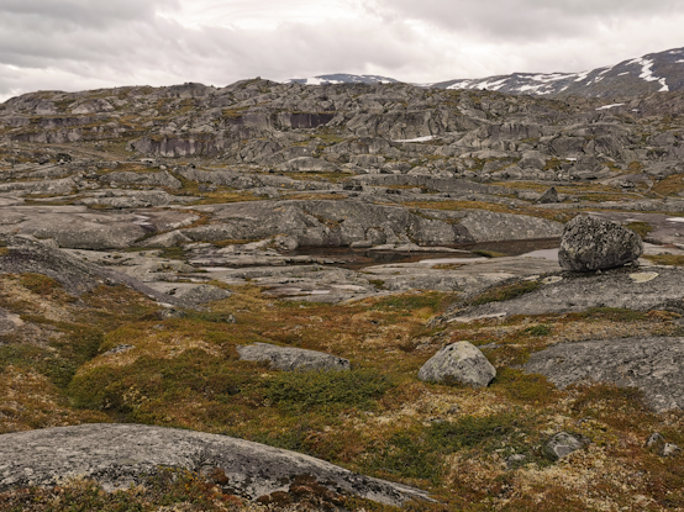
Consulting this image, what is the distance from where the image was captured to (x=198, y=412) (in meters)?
30.6

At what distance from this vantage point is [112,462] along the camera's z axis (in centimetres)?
1839

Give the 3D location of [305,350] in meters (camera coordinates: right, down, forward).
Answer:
(-2.67, 7.59, 39.12)

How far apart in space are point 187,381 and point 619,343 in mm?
30165

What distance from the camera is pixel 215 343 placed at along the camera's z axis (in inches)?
1613

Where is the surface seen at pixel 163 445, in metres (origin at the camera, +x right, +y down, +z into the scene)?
(-6.90, 7.51, 20.29)

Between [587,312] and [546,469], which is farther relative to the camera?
[587,312]

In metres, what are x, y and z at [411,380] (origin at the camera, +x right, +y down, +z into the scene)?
(5.03, 8.73, 33.43)

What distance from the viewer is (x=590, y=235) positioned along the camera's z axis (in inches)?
1953

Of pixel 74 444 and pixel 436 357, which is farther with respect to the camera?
pixel 436 357

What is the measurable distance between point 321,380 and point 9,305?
2837cm

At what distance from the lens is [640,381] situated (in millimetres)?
27113

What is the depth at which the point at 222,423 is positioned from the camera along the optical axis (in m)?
29.3

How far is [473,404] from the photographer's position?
94.6 ft

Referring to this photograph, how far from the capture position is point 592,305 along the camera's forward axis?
4345 cm

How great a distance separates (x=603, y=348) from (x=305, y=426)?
68.6 feet

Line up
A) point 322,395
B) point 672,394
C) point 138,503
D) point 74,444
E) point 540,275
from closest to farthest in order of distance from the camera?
1. point 138,503
2. point 74,444
3. point 672,394
4. point 322,395
5. point 540,275

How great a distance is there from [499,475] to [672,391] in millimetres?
12201

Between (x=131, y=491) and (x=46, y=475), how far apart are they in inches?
107

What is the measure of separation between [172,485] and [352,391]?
15992mm

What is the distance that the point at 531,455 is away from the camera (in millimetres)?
22857

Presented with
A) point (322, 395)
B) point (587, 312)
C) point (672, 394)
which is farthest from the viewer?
point (587, 312)

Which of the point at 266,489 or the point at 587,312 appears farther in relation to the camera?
the point at 587,312
